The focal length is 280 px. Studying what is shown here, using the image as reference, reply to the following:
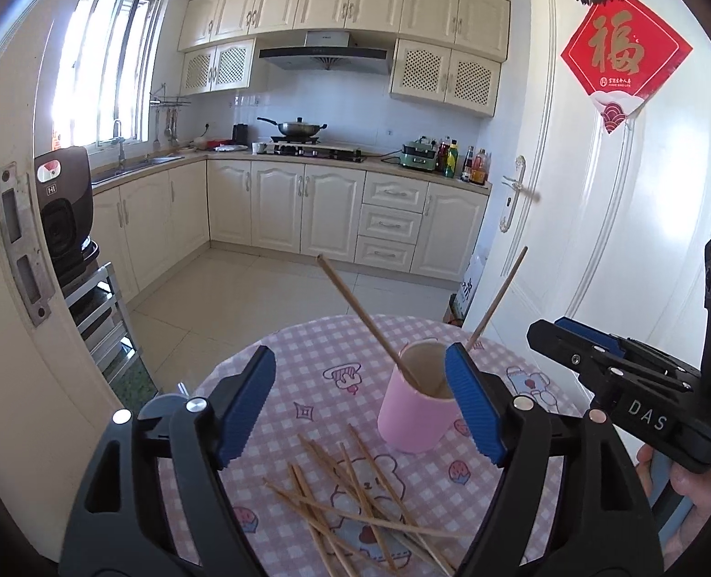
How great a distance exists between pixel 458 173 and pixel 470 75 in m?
0.76

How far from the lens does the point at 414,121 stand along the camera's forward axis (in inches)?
74.17

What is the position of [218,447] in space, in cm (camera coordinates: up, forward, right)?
(-4.4, 6.1, -3.7)

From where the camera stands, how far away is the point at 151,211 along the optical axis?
1.31 meters

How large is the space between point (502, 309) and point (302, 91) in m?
2.16

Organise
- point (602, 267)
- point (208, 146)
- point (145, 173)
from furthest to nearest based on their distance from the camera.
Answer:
point (208, 146)
point (145, 173)
point (602, 267)

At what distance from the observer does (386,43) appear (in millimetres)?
1444

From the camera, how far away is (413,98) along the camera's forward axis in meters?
1.67

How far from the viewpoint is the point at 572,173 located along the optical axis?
0.47m

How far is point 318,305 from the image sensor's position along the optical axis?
166.7 centimetres

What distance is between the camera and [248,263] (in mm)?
1976

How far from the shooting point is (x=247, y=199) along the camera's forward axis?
186.2 cm

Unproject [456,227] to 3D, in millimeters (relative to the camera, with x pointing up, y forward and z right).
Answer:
(400, 1757, 667)

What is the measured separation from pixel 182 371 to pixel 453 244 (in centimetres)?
177.8

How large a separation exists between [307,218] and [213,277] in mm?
771

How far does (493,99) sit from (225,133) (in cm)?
224.0

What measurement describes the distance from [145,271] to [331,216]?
4.217 ft

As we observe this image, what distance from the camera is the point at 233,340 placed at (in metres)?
1.32

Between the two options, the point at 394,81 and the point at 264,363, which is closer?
the point at 264,363

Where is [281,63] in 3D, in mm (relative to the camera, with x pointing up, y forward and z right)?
(1670, 1551, -568)

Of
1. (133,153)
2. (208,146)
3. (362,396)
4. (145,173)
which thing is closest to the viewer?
(362,396)

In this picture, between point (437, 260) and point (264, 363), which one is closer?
point (264, 363)

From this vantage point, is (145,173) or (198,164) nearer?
(145,173)
